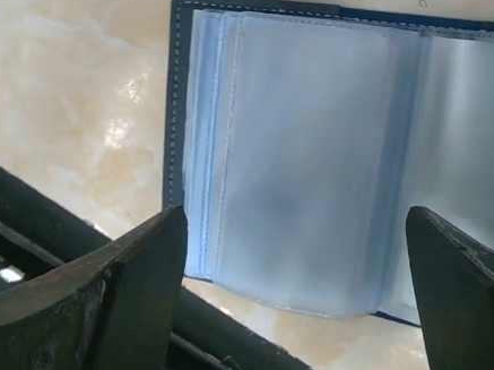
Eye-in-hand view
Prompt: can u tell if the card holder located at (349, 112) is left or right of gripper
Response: Right.

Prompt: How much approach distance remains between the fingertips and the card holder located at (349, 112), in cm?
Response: Approximately 2.6 cm.

